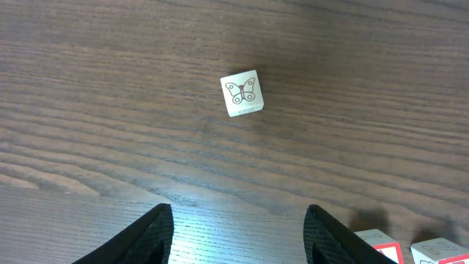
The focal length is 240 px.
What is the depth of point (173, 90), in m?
0.228
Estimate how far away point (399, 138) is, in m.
0.217
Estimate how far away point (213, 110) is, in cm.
22.5
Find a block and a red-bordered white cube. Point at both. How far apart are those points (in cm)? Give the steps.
Block: at (239, 84), depth ~ 19.4 cm
Red-bordered white cube: at (375, 237), depth ~ 19.6 cm
Difference in the image plane ~ 16.9 cm
Depth difference = 19.6 - 19.4 = 0.2 cm
Distance = sqrt(difference in the image plane**2 + depth difference**2) = sqrt(16.9**2 + 0.2**2) = 16.9 cm
